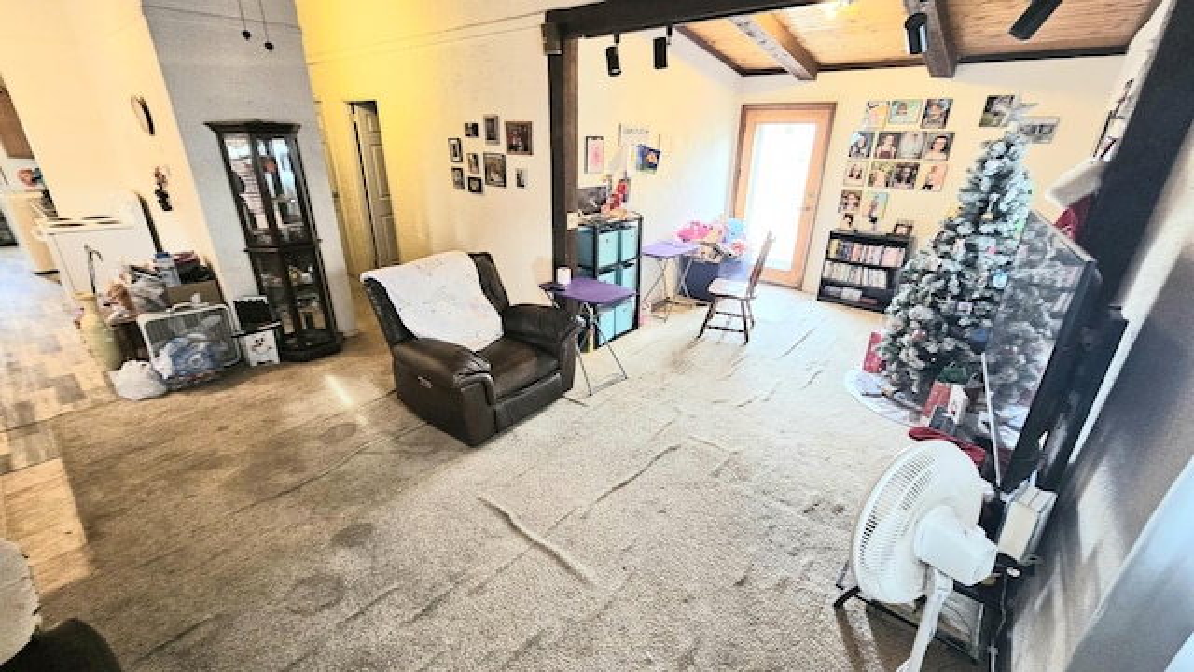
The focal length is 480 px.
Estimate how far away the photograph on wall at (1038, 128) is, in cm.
403.1
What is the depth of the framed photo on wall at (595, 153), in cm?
399.4
